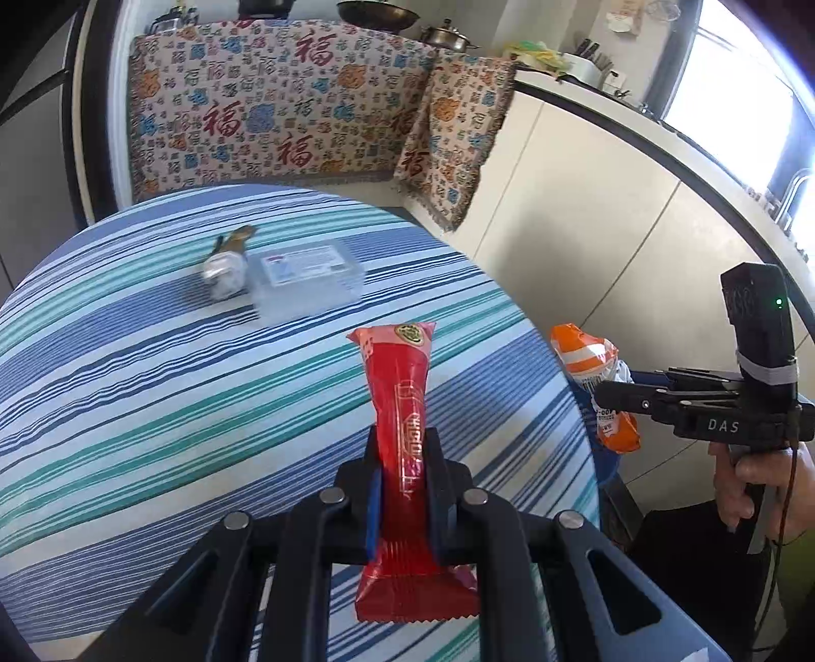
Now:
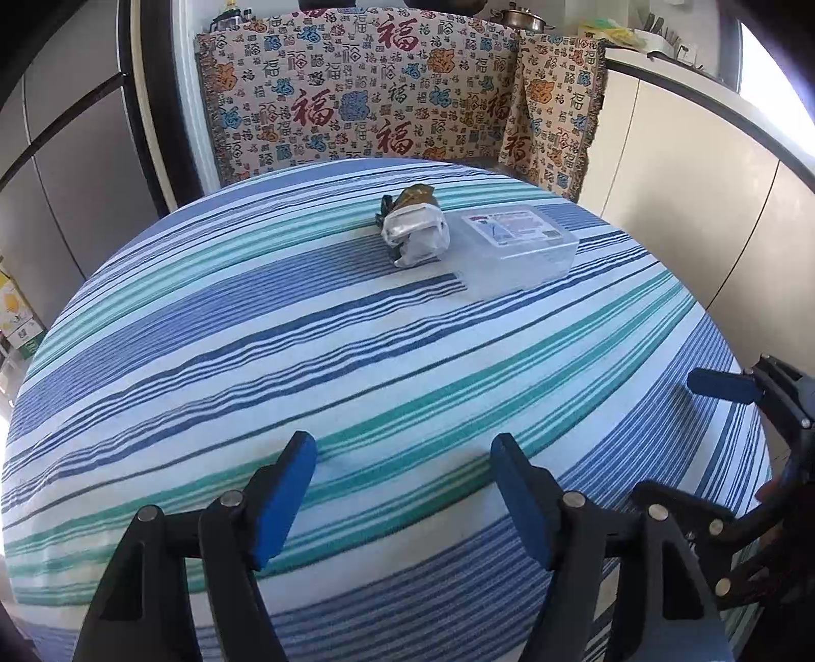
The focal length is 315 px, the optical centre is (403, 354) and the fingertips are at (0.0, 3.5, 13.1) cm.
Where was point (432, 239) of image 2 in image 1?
[230, 281]
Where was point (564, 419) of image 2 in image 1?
[306, 422]
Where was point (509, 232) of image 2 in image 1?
[294, 270]
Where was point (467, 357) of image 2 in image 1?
[240, 373]
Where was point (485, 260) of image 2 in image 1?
[263, 297]
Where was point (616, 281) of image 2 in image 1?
[417, 303]
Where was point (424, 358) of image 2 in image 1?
[209, 373]
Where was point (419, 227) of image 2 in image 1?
[222, 272]
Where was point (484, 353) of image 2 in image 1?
[253, 369]
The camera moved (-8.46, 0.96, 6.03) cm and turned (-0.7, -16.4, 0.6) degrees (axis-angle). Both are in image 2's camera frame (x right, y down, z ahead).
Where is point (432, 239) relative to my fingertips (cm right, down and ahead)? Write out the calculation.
In image 1: (230, 281)
Lens distortion: too large to triangulate
Depth by eye ≈ 18.1 cm
Right of the camera ≈ 1.8 cm
Down from the camera ≈ -6.9 cm
Offset = (right, down, depth) - fingertips = (1.8, -6.9, 18.1) - (0.0, 3.5, 13.1) = (1.8, -10.4, 5.0) cm
If I closed now, would that point be between the fingertips? no
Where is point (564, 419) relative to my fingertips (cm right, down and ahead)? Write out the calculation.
In image 1: (306, 422)
Lens distortion: too large to triangulate
Depth by eye ≈ 13.7 cm
Right of the camera ≈ 7.9 cm
Down from the camera ≈ 3.2 cm
Offset = (right, down, depth) - fingertips = (7.9, 3.2, 13.7) - (0.0, 3.5, 13.1) = (7.9, -0.3, 0.6) cm
If I closed now, would that point be between the fingertips? no
